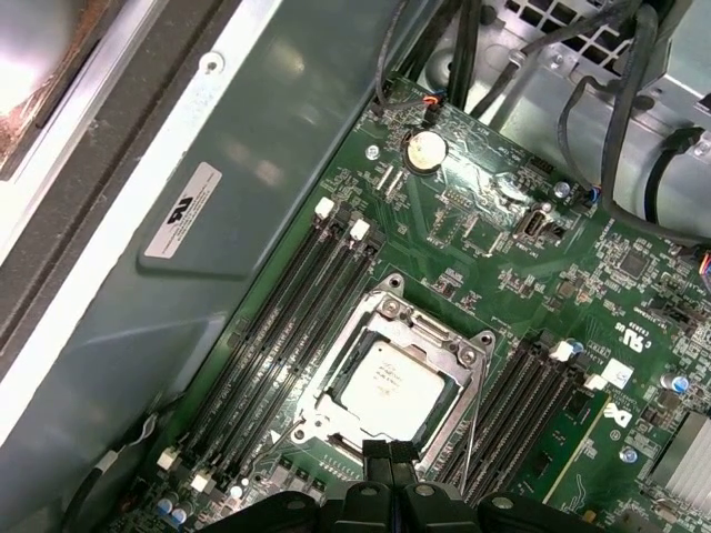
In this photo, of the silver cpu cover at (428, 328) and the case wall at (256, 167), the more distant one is the silver cpu cover.
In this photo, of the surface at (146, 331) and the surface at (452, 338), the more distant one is the surface at (452, 338).
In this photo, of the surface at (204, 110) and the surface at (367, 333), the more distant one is the surface at (367, 333).
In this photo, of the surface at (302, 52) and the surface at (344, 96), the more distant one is the surface at (344, 96).
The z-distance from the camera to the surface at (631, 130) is two hundred forty-three millimetres.
